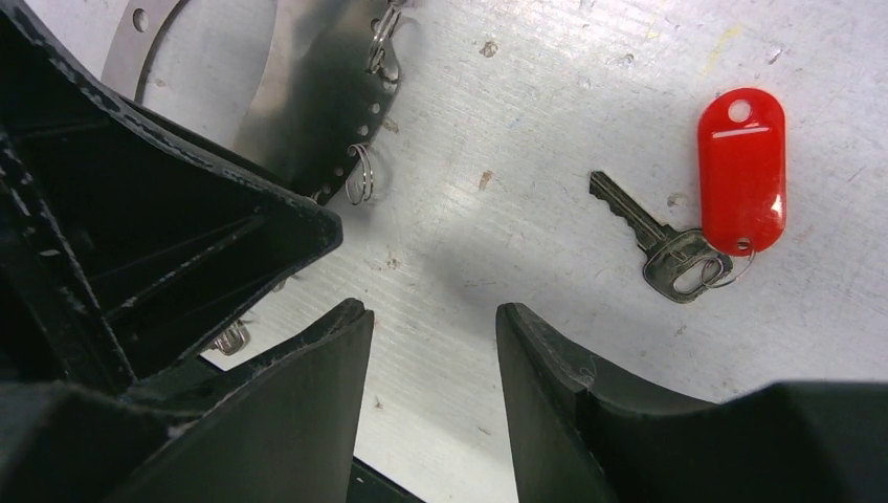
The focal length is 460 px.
> Please tell me the depth of the red-tagged key located at (741, 131) as seen from the camera. Tell me briefly.
That's 13.0 cm.
> longest dimension the red-tagged key located at (741, 131)
Tell me briefly.
around 4.9 cm
